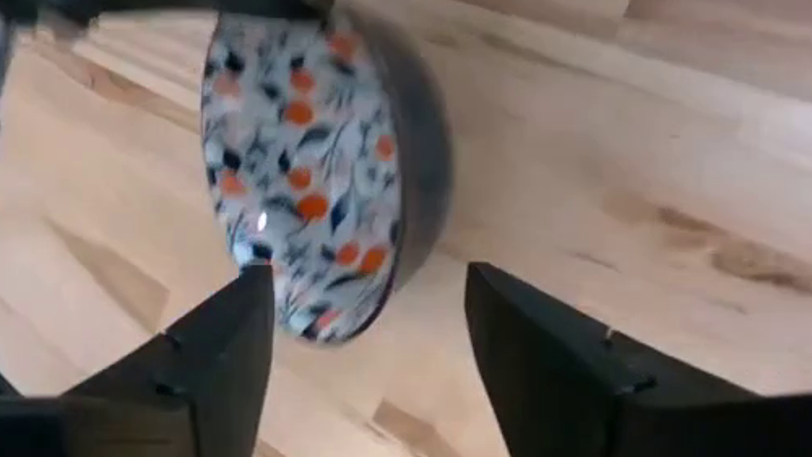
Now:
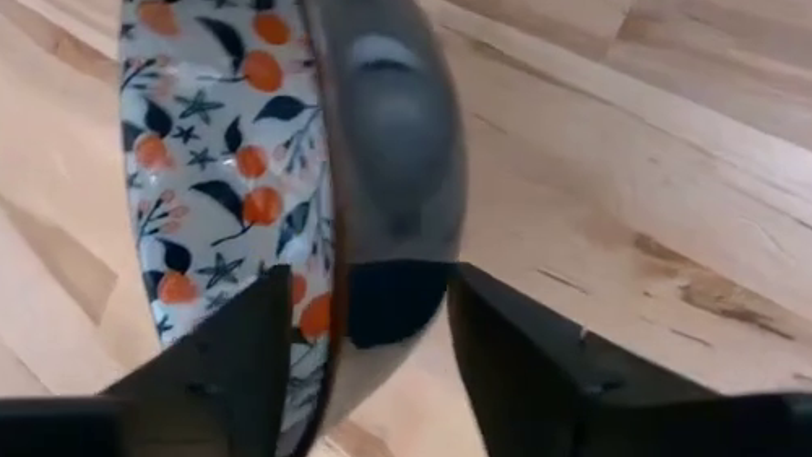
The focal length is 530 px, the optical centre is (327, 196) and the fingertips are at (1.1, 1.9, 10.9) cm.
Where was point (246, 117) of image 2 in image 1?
[291, 146]
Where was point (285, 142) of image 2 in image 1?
[321, 158]
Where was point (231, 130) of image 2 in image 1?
[282, 158]
